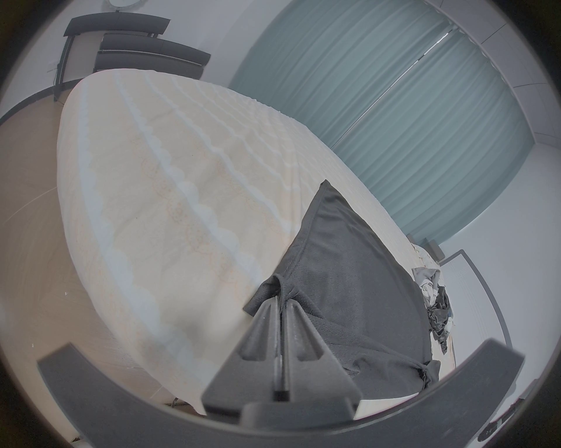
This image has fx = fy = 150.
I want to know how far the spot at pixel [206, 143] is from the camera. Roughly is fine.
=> 18 cm
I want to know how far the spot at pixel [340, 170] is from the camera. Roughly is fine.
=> 73 cm
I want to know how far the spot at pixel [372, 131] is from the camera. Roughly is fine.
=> 119 cm
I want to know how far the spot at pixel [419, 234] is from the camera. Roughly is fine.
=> 137 cm
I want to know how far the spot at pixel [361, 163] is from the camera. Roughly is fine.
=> 137 cm
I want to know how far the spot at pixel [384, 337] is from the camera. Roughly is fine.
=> 14 cm
